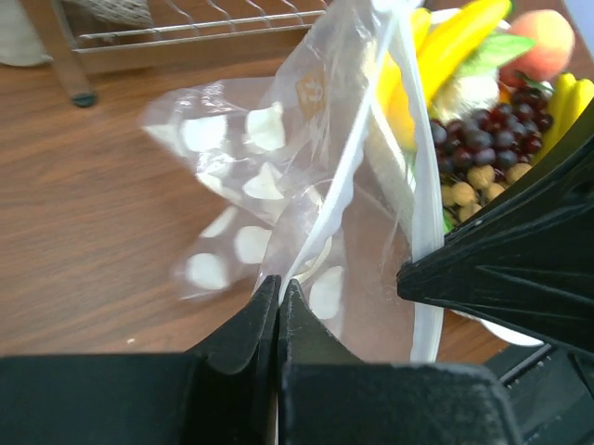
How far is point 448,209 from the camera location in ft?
1.287

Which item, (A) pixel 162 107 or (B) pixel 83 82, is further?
(A) pixel 162 107

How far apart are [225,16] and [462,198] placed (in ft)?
1.107

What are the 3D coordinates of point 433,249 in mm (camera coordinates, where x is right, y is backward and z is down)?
(55, -153, 10)

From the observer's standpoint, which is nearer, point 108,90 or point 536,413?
point 108,90

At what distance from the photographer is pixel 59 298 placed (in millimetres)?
320

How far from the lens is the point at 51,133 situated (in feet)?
1.130

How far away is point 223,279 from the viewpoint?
14.28 inches

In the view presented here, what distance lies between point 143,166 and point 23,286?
15.0cm

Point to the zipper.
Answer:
(358, 154)

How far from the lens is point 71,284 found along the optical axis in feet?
1.065

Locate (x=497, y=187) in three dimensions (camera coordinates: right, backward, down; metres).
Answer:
(0.203, -0.377, -0.040)

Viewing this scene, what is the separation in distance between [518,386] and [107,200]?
1.662ft

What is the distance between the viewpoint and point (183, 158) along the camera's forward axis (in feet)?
1.215

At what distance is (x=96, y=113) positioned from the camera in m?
0.360

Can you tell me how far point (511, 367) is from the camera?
441mm

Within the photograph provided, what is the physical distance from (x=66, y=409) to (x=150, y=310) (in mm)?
338

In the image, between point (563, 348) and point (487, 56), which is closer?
point (563, 348)
